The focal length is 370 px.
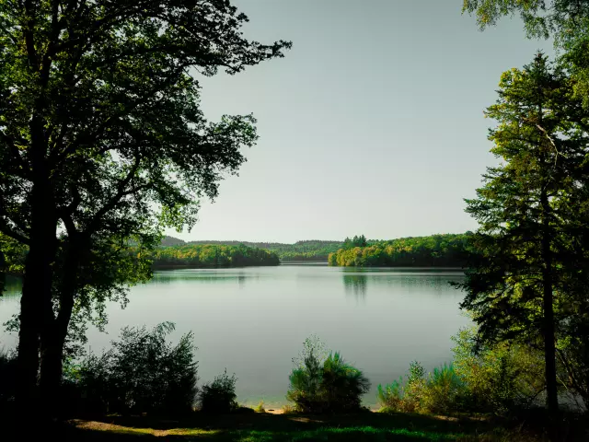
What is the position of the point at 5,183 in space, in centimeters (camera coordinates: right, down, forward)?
(-757, -97, 970)

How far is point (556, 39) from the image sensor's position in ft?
26.6

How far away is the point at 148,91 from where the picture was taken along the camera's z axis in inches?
340

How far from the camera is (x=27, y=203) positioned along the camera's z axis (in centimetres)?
1033

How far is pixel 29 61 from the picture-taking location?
8.03 metres

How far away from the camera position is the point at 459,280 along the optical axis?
64500mm

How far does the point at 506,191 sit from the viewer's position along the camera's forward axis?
1239 centimetres

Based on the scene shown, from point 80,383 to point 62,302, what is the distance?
3.04 meters

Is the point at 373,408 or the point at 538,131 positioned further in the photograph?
the point at 373,408

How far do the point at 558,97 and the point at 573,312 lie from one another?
7.15 metres

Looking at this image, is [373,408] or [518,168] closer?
[518,168]

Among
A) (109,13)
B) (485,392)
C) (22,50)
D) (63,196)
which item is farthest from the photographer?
(485,392)

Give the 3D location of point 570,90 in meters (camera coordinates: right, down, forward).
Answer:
(8.69, -4.11, 11.69)

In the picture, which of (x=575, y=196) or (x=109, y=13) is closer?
(x=109, y=13)

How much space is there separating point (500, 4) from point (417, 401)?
13.4m

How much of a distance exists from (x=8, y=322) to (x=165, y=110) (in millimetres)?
8936

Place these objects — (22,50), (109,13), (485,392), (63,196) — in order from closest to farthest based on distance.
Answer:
1. (109,13)
2. (22,50)
3. (63,196)
4. (485,392)

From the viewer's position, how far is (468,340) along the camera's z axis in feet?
55.6

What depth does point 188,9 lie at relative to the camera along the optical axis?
7891 mm

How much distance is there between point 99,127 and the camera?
337 inches

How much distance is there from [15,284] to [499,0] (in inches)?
2118

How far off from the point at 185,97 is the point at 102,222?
16.2ft

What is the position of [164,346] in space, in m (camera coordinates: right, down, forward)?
(-4.58, 4.42, 13.04)
